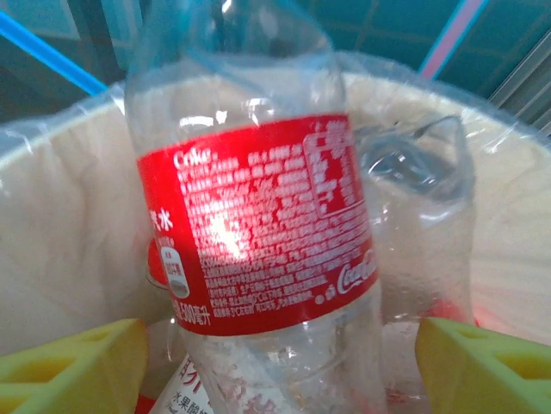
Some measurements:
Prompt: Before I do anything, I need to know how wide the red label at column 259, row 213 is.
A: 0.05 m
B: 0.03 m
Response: A

